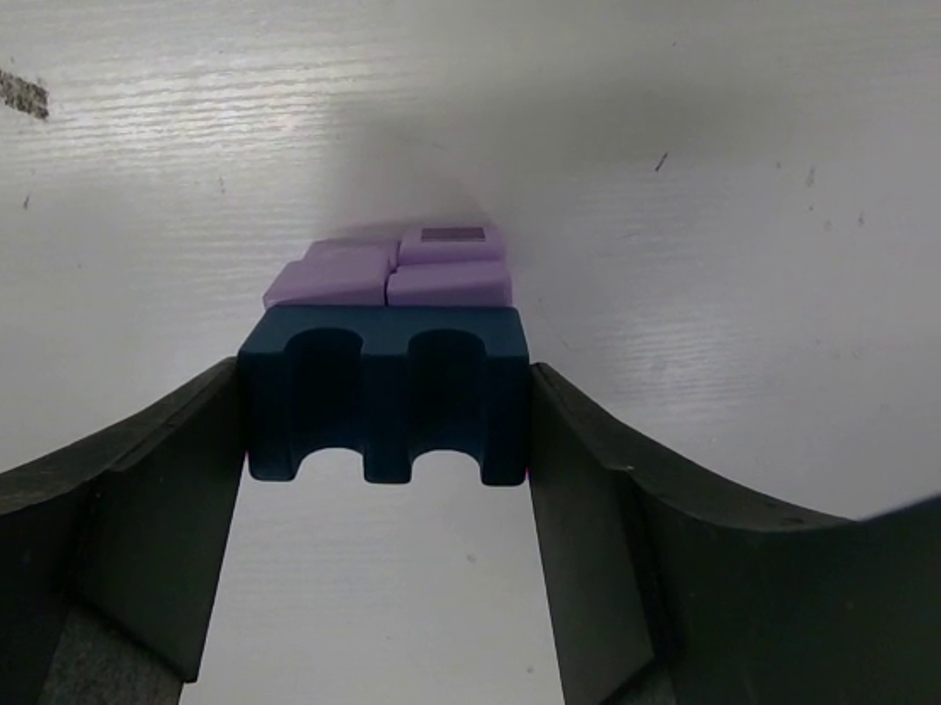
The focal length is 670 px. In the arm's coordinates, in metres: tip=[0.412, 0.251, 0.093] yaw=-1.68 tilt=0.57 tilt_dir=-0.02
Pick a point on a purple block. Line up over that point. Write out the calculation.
Purple block: at (349, 278)
Where the gripper would land: (385, 377)
Error right in the picture ~ -0.010 m
Error up in the picture ~ 0.017 m
Picture right, in the arm's axes = (cos(yaw), sin(yaw)) = (cos(-1.68), sin(-1.68)) = (-0.109, -0.994)
Picture up, in the arm's axes = (-sin(yaw), cos(yaw)) = (0.994, -0.109)
Move = error right * picture right + error up * picture up = -0.010 * (-0.109, -0.994) + 0.017 * (0.994, -0.109) = (0.018, 0.008) m
New position = tip + move = (0.412, 0.251) + (0.018, 0.008) = (0.430, 0.259) m
Length of the move = sqrt(0.018**2 + 0.008**2) = 0.01970 m
Lined up before moving (within 0.02 m)? 0.01970 < 0.02, so yes
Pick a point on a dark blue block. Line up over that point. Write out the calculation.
Dark blue block: at (393, 385)
Where the gripper would land: (385, 377)
Error right in the picture ~ 0.003 m
Error up in the picture ~ 0.005 m
Picture right, in the arm's axes = (cos(yaw), sin(yaw)) = (cos(-1.68), sin(-1.68)) = (-0.109, -0.994)
Picture up, in the arm's axes = (-sin(yaw), cos(yaw)) = (0.994, -0.109)
Move = error right * picture right + error up * picture up = 0.003 * (-0.109, -0.994) + 0.005 * (0.994, -0.109) = (0.005, -0.004) m
New position = tip + move = (0.412, 0.251) + (0.005, -0.004) = (0.417, 0.247) m
Length of the move = sqrt(0.005**2 + (-0.004)**2) = 0.006 m
Lined up before moving (within 0.02 m)? 0.006 < 0.02, so yes
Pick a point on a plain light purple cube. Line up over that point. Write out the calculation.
Plain light purple cube: at (461, 283)
Where the gripper would land: (385, 377)
Error right in the picture ~ 0.017 m
Error up in the picture ~ 0.017 m
Picture right, in the arm's axes = (cos(yaw), sin(yaw)) = (cos(-1.68), sin(-1.68)) = (-0.109, -0.994)
Picture up, in the arm's axes = (-sin(yaw), cos(yaw)) = (0.994, -0.109)
Move = error right * picture right + error up * picture up = 0.017 * (-0.109, -0.994) + 0.017 * (0.994, -0.109) = (0.015, -0.019) m
New position = tip + move = (0.412, 0.251) + (0.015, -0.019) = (0.427, 0.232) m
Length of the move = sqrt(0.015**2 + (-0.019)**2) = 0.024 m
Lined up before moving (within 0.02 m)? 0.024 >= 0.02, so no
